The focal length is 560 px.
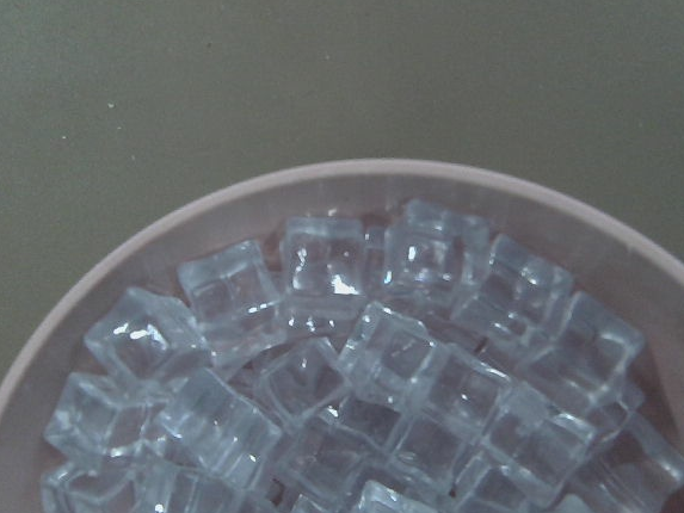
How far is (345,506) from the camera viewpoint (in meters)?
0.168

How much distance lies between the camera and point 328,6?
0.229m

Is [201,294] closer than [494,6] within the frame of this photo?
Yes

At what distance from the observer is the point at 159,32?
0.239 metres

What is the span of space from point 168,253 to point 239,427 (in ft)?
0.178

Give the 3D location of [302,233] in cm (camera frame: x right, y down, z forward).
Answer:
(-1.1, -0.6, 14.9)

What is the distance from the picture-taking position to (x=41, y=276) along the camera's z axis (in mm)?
241

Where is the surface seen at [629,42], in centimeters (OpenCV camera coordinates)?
(11.1, -8.2, 21.0)

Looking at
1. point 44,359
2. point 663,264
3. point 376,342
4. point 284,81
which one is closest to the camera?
point 44,359

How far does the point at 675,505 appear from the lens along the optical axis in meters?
0.152

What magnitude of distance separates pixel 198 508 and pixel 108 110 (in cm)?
16.9

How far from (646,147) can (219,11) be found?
0.593 feet

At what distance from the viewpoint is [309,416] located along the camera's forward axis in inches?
6.54

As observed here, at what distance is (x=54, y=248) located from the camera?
0.241 metres

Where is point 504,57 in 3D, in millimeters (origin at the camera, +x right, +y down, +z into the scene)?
(64, -78, 217)

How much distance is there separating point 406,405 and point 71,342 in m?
0.092

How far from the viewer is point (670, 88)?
0.680 ft

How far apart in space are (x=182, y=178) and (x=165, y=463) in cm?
12.2

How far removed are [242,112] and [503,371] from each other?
148 millimetres

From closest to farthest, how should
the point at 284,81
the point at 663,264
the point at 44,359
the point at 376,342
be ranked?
the point at 44,359 → the point at 376,342 → the point at 663,264 → the point at 284,81

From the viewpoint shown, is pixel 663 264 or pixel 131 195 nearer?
pixel 663 264

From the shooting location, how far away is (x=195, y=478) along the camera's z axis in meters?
0.156

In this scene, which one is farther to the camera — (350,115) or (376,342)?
(350,115)
